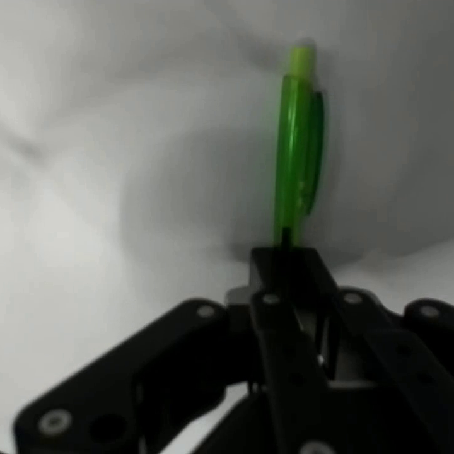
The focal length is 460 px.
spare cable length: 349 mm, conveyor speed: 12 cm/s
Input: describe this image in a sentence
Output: A black robotic gripper holds a translucent green pen by one end over a plain whitish surface.
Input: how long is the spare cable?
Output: The spare cable is 349 mm long.
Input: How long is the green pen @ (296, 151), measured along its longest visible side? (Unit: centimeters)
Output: Tip to tip, the green pen @ (296, 151) measures about 6.8 cm.
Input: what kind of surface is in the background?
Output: It's a plain white or light grey surface with some soft creases and shadows.
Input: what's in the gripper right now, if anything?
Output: a green pen
